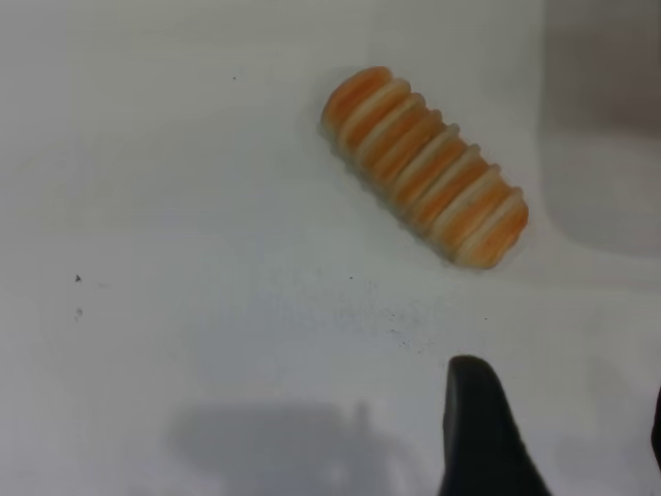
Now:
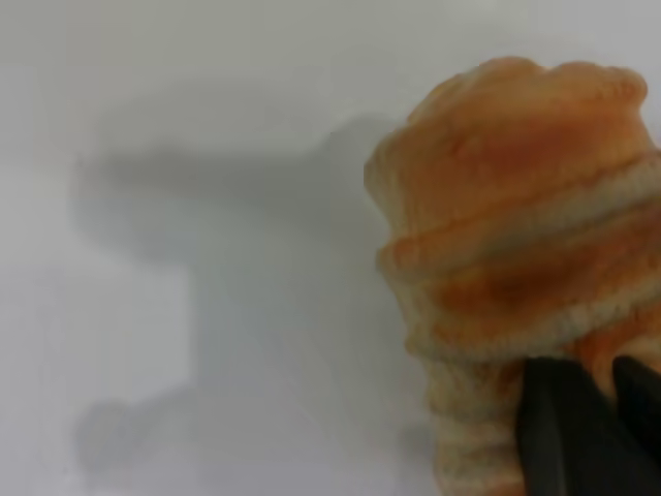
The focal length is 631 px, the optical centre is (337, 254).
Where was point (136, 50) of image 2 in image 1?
[268, 59]
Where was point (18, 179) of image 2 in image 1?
[243, 109]
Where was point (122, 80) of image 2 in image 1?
[266, 69]
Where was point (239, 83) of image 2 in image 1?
[306, 59]
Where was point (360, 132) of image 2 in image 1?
[356, 63]
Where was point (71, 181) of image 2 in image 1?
[261, 105]
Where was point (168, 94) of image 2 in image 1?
[283, 70]
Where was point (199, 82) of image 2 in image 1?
[292, 63]
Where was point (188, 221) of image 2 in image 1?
[304, 109]
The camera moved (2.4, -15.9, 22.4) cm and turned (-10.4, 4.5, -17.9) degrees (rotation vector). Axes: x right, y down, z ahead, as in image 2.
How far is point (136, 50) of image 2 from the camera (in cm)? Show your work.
Same point in image 1: (268, 59)
Lens distortion: small
With the camera's turn undone = (268, 59) rotated by (10.4, -4.5, 17.9) degrees = (299, -97)
Disparity in x = 299 - 136 = 163 px
Pixels from centre = 299 - 337 = -38 px
Depth = (focal length · move right - pixels from centre · move ahead) / disparity = (631 · 2.4 - (-38) · 22.4) / 163 = (1514.4 - (-851.2)) / 163 = 2365.6 / 163 = 14.5 cm
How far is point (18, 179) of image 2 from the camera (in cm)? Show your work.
Same point in image 1: (243, 109)
Lens distortion: small
With the camera's turn undone = (243, 109) rotated by (10.4, -4.5, 17.9) degrees = (256, -52)
Disparity in x = 256 - 18 = 238 px
Pixels from centre = 256 - 337 = -81 px
Depth = (focal length · move right - pixels from centre · move ahead) / disparity = (631 · 2.4 - (-81) · 22.4) / 238 = (1514.4 - (-1814.4)) / 238 = 3328.8 / 238 = 14.0 cm
